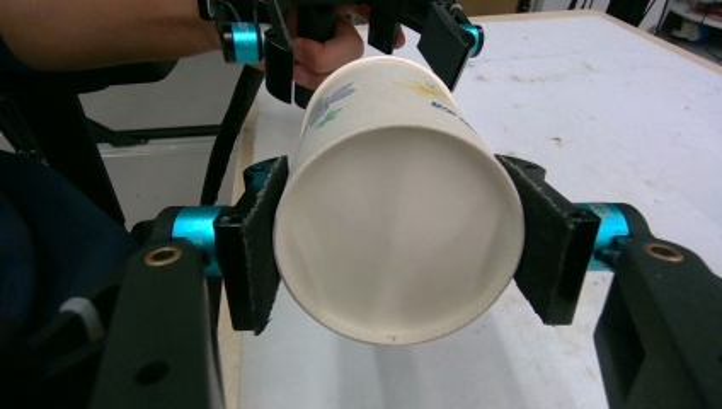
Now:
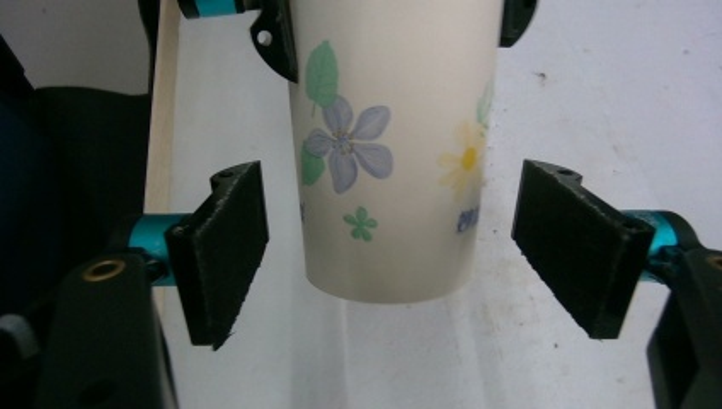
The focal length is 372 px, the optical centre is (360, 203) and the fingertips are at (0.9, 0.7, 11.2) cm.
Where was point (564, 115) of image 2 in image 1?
[587, 163]
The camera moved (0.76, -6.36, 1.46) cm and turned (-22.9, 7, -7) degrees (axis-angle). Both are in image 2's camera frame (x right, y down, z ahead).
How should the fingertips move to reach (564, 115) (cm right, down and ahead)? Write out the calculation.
In image 1: (587, 163)
Lens distortion: small
Corrected for the turn = (587, 163) rotated by (22.9, -7, 7) degrees = (562, 34)
Disparity in y = 34 - 115 = -81 px
Pixels from centre = 34 - 203 = -169 px
Depth = (focal length * move down - pixels from centre * move ahead) / disparity = (372 * (-6.36) - (-169) * 1.46) / (-81) = (-2365.92 - (-246.74)) / (-81) = -2119.18 / (-81) = 26.2 cm
Right of the camera: about 14.5 cm
Down from the camera: about -6.3 cm
Offset = (right, down, depth) - fingertips = (14.5, -6.3, 26.2) - (0.9, 0.7, 11.2) = (13.6, -7.0, 15.0) cm
Between the fingers? no
